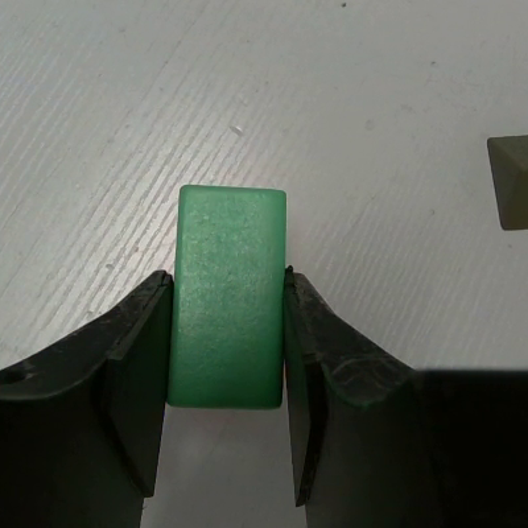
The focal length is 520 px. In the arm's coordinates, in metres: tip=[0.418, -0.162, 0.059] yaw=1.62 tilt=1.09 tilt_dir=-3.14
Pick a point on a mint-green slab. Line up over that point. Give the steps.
Mint-green slab: at (229, 293)
Where the gripper would land: (228, 284)
Error right in the image ≈ 0.000 m
Error up in the image ≈ -0.003 m
Image right, in the arm's axes = (cos(yaw), sin(yaw)) = (cos(1.62), sin(1.62)) = (-0.049, 0.999)
Image up, in the arm's axes = (-sin(yaw), cos(yaw)) = (-0.999, -0.049)
Move = error right × image right + error up × image up = 0.000 × (-0.049, 0.999) + (-0.003) × (-0.999, -0.049) = (0.003, 0.000) m
Target = tip + move = (0.418, -0.162) + (0.003, 0.000) = (0.421, -0.162) m
Length of the move = √(0.003² + 0.000²) = 0.003 m
Already lined up (within 0.02 m)? 0.003 < 0.02, so yes
